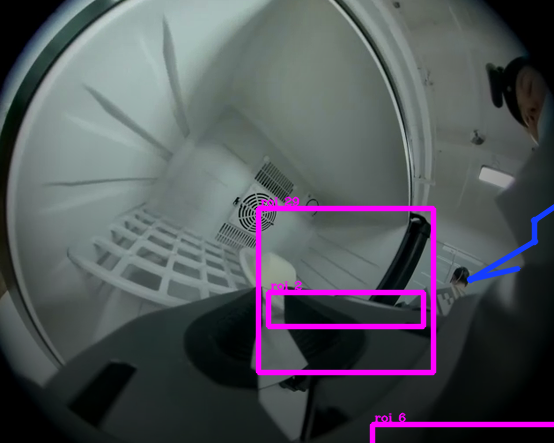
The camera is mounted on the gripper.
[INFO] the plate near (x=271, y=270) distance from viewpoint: 172 mm
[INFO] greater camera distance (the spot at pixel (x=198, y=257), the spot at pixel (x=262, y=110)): The spot at pixel (x=262, y=110)
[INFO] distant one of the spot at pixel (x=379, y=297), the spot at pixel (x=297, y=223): The spot at pixel (x=297, y=223)
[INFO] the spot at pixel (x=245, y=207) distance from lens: 241 mm
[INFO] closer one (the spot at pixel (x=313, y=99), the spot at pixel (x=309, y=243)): The spot at pixel (x=313, y=99)
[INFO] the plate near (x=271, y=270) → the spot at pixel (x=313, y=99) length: 215 mm
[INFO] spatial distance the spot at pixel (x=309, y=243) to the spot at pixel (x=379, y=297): 207 mm
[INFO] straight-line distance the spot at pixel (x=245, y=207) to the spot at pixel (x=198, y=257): 123 mm
